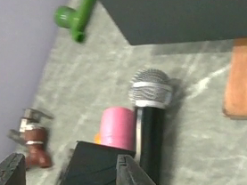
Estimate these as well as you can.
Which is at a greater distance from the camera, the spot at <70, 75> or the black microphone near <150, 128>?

spot at <70, 75>

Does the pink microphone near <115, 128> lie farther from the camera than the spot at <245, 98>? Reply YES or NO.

YES

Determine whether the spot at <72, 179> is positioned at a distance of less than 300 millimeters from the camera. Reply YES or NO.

YES

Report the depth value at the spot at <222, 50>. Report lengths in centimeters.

43.7

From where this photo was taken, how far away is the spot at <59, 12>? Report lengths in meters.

0.691

